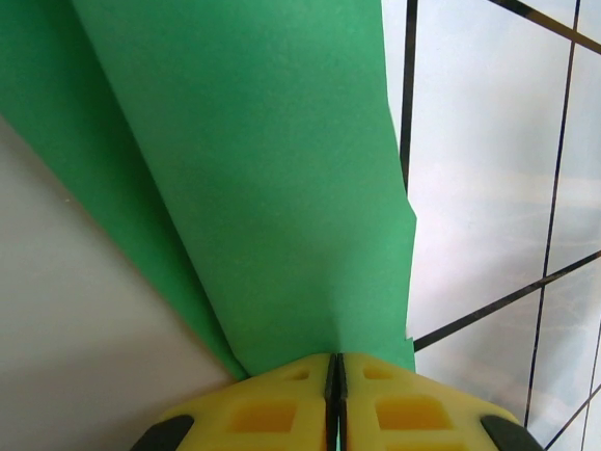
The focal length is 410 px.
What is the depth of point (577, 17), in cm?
15.8
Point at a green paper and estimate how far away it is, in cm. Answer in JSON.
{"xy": [245, 75], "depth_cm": 6.7}
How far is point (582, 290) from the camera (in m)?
0.216
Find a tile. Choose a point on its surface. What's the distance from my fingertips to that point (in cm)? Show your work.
Where the fingertips would meet: pixel (336, 370), depth ≈ 9.4 cm
Tile: pixel (490, 70), depth ≈ 12.2 cm
Forward = object depth − fingertip depth = 12.2 − 9.4 = 2.8 cm
Right of the fingertips ≈ 4.7 cm
Down from the fingertips ≈ -7.9 cm
Distance = √(forward² + right² + down²) = √(2.8² + 4.7² + (-7.9)²) = 9.6 cm
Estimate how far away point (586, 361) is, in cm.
24.3
